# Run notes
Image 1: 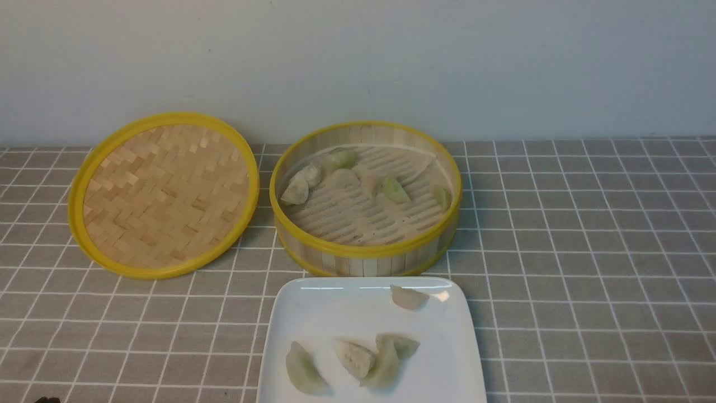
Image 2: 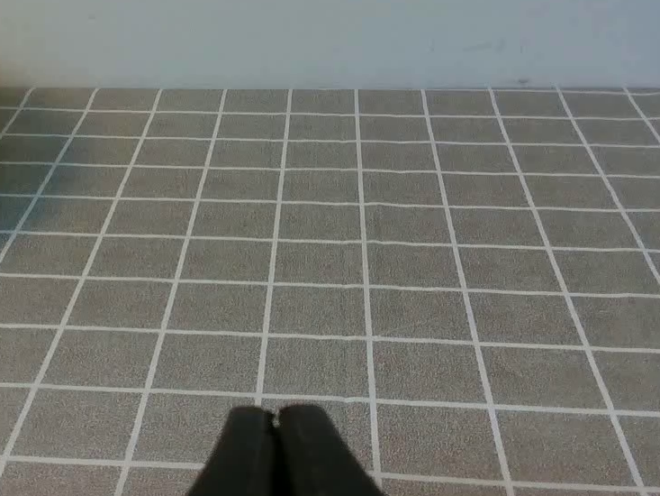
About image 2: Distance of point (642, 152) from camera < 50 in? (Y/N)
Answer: Y
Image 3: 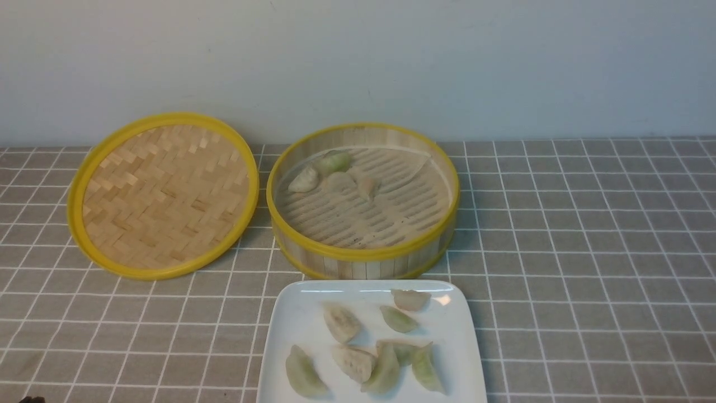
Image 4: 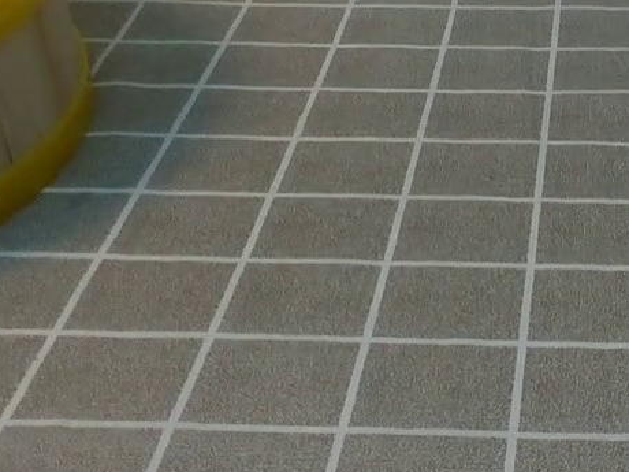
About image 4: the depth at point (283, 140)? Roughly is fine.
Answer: Around 19 in.
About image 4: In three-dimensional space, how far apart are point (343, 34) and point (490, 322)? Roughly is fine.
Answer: approx 8 in
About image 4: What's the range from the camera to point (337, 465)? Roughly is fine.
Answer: Maybe 13 in.
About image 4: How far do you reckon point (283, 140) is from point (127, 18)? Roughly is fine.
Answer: I'd say 6 in.
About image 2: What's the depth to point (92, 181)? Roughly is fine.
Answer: 19 in from the camera.
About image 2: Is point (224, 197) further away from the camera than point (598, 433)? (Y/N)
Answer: Y
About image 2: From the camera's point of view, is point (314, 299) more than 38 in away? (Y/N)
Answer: N
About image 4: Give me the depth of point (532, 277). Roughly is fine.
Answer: About 16 in.
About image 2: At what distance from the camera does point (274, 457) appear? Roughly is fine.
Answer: I'd say 4 in.
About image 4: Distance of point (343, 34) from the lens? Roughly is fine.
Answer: Close to 22 in.
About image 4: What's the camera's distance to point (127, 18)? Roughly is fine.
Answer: Point (127, 18) sits about 23 in away.
